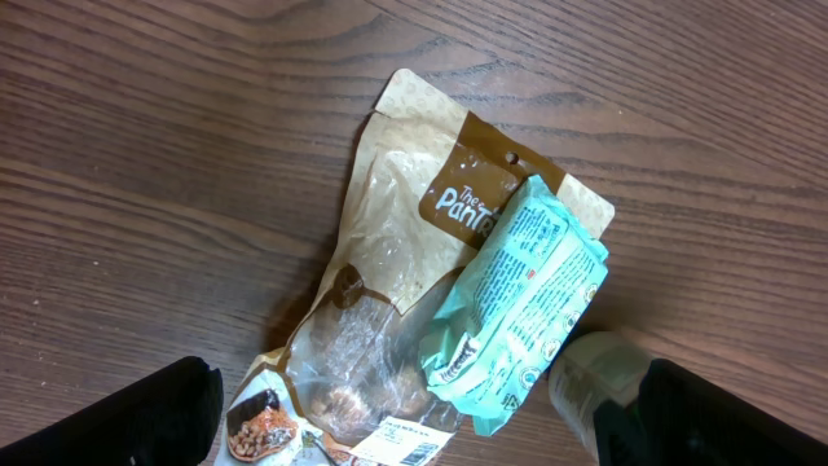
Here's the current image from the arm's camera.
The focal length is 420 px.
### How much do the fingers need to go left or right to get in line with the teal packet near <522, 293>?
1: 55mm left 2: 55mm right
2

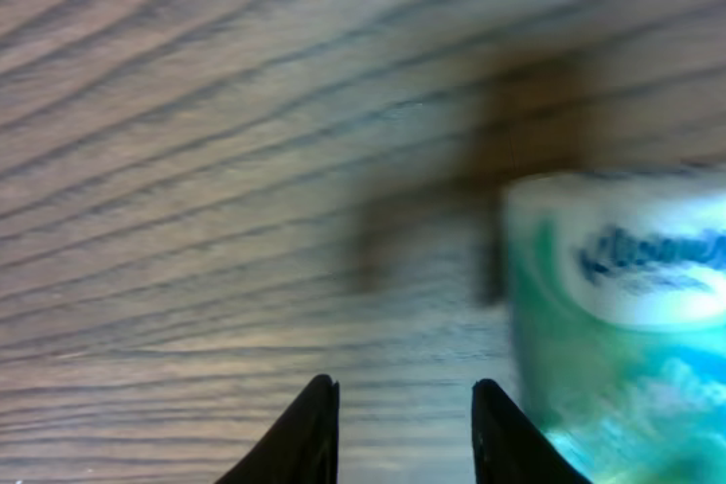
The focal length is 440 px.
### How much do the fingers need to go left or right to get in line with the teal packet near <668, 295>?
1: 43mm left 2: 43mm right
2

